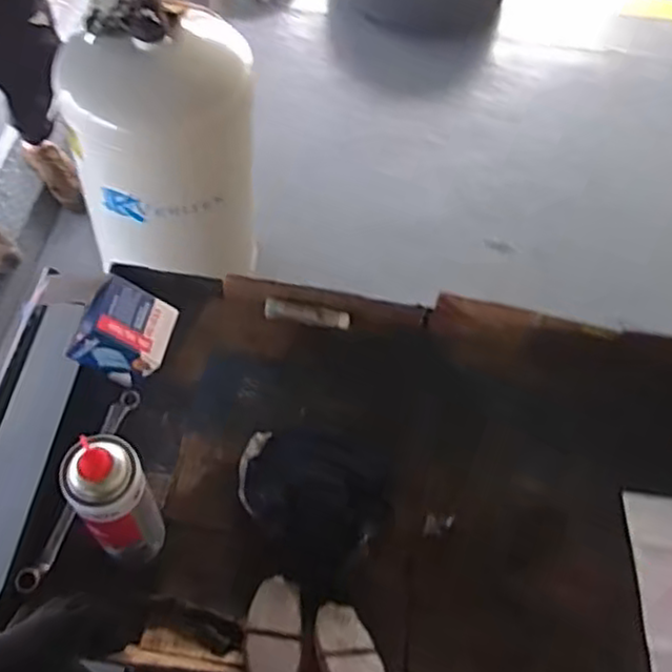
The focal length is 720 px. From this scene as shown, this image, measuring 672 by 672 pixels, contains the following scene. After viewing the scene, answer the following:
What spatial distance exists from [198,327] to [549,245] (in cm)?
153.5

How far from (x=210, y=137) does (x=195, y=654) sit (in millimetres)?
1009

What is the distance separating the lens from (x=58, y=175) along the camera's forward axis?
6.767 feet

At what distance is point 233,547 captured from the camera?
761mm

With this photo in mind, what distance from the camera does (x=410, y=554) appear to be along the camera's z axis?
80.6 centimetres

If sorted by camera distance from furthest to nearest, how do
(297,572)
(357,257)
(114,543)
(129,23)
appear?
(357,257) → (129,23) → (297,572) → (114,543)

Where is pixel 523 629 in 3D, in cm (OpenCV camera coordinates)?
(19.4, 30.5, 75.8)

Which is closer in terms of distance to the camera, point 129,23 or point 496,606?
point 496,606

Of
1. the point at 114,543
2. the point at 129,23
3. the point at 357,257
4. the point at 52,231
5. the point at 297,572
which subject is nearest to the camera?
the point at 114,543

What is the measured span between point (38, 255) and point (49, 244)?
0.052 metres

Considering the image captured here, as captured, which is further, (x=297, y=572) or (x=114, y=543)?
(x=297, y=572)

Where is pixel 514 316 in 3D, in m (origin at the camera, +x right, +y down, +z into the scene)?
(0.217, -0.024, 0.896)

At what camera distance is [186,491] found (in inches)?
31.01

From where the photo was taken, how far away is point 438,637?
756 millimetres

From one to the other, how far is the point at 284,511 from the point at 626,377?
42.8cm

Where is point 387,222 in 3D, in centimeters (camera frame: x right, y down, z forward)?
(16.1, -36.0, 230.0)

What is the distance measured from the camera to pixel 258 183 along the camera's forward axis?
7.690 ft

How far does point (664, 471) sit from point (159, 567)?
0.582 m

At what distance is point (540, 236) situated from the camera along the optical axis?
2.162 m

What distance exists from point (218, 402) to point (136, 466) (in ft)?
0.854

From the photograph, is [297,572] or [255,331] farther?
[255,331]

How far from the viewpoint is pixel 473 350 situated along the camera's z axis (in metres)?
0.891

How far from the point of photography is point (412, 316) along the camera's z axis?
0.908 metres
